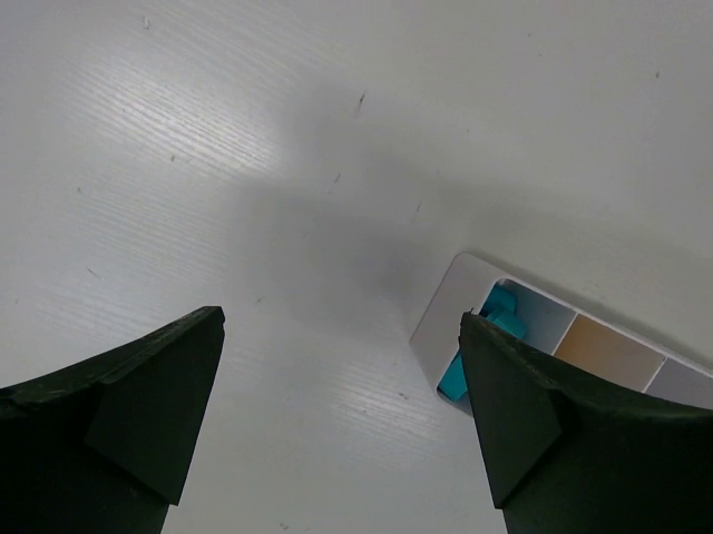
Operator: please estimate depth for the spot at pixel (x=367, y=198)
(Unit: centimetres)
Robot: 31.8
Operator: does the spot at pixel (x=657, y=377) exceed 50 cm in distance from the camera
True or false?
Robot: false
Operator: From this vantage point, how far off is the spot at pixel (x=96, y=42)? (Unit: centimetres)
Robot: 27.0
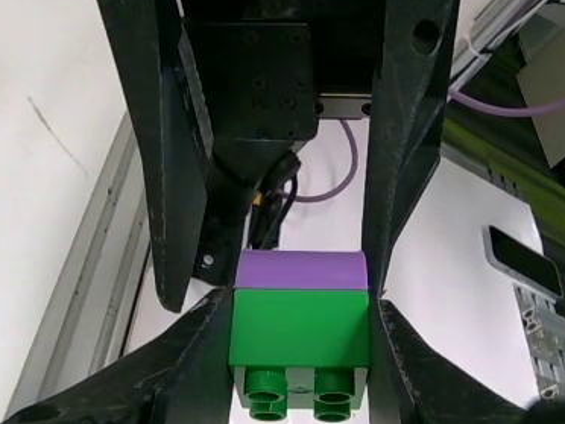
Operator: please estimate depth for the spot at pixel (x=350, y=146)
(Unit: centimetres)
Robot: 81.6
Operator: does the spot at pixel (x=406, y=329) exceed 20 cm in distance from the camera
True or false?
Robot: false
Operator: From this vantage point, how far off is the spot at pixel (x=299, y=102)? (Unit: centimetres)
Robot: 21.5
